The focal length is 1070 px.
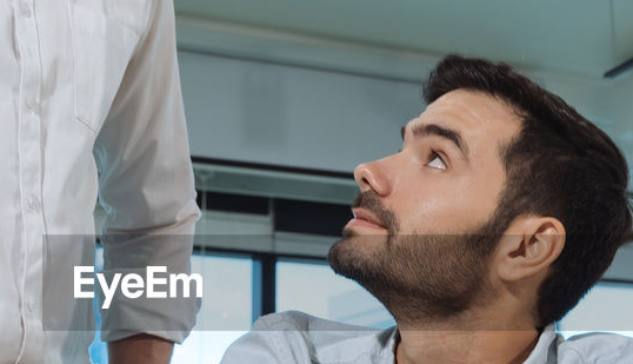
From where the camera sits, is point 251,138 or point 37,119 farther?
point 251,138

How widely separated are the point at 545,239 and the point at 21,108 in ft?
2.56

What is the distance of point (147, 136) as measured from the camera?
61.0 inches

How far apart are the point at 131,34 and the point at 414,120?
0.48m

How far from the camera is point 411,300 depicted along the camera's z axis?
4.87ft

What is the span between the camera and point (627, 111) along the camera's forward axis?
6.20m

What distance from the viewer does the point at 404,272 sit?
1.49 metres

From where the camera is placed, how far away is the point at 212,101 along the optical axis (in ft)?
18.8

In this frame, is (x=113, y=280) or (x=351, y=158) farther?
(x=351, y=158)

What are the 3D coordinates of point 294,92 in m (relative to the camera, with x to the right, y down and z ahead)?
(-0.12, -0.49, 5.95)

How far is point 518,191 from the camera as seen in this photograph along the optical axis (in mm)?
1605

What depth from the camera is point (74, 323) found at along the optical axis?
1.29 m

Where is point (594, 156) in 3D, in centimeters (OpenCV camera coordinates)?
(43, -4, 168)

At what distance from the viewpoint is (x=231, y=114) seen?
19.0 feet

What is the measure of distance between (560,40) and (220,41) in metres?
1.81

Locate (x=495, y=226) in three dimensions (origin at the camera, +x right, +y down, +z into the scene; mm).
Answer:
(262, 66, 1580)

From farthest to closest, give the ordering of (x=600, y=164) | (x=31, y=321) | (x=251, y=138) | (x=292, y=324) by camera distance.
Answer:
(x=251, y=138) > (x=600, y=164) > (x=292, y=324) > (x=31, y=321)

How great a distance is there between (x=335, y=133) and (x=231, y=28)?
857 mm

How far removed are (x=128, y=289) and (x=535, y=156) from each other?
639 millimetres

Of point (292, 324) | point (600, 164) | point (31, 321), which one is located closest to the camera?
point (31, 321)

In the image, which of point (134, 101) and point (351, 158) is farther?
point (351, 158)

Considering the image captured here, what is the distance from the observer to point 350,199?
653 centimetres

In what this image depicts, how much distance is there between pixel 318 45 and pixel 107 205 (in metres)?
4.33
